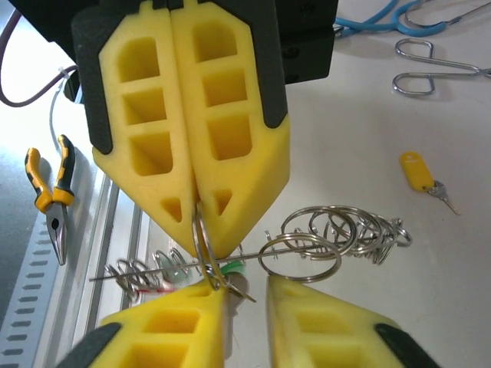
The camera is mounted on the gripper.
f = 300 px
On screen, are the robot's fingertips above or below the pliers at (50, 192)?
Below.
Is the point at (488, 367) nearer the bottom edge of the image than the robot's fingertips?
Yes.
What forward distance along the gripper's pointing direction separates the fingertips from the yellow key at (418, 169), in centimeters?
Approx. 20.7 centimeters.
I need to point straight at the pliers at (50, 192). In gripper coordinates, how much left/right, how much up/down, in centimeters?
Left 21.1 centimeters, then down 8.0 centimeters.
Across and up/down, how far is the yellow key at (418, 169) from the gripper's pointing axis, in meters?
Right 0.171 meters, then down 0.049 meters.
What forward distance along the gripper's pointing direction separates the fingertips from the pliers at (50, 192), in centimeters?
Approx. 21.1 centimeters.
